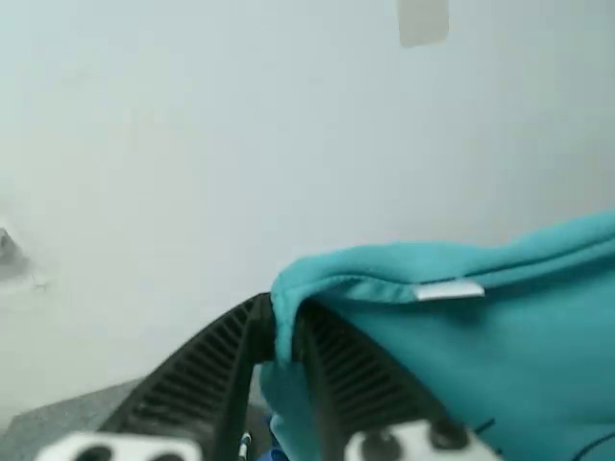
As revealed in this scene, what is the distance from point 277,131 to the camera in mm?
525

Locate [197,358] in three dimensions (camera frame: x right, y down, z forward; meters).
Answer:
(-0.025, 0.029, 0.100)

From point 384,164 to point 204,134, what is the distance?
0.230 meters

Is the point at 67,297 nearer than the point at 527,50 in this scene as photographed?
No

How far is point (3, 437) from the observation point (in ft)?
2.001

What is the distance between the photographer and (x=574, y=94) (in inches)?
21.86

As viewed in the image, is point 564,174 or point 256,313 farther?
point 564,174

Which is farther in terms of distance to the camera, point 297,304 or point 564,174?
point 564,174

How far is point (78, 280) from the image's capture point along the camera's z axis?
0.575 m

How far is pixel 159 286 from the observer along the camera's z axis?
0.594 metres

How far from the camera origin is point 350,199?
0.577 meters

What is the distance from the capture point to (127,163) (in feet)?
1.694

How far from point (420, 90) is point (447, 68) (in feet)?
0.131

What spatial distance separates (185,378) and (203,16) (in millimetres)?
464

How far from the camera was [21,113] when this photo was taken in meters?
0.480

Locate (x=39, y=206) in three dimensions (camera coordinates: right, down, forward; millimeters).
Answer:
(-320, -31, 525)

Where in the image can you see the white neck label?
(450, 288)

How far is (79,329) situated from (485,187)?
59.5 centimetres
